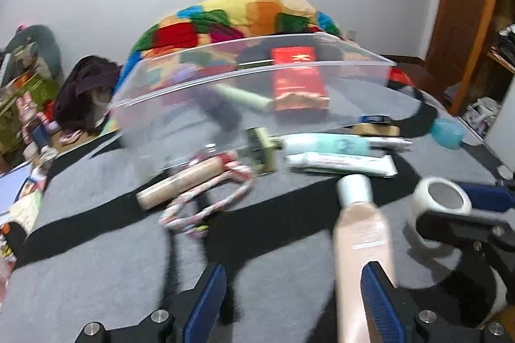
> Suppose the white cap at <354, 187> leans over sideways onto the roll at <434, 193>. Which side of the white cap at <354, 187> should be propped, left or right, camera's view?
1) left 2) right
2) right
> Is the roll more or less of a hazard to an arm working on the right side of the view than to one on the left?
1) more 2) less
1) more
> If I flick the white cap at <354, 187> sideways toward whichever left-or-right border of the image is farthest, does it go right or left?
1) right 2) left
2) left
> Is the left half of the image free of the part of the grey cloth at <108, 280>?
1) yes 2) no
2) no
